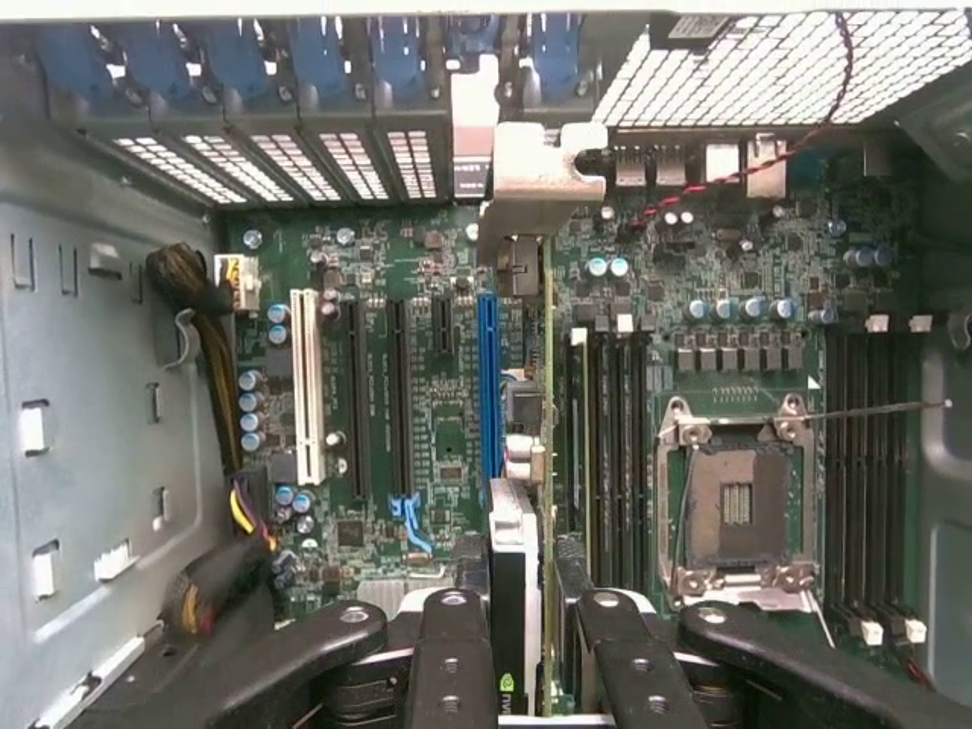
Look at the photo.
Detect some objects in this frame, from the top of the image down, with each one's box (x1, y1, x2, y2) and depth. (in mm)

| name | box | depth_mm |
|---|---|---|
| green motherboard | [226, 158, 920, 641] | 271 |
| black cable bundle | [146, 243, 241, 474] | 203 |
| black cable bundle | [161, 533, 272, 636] | 207 |

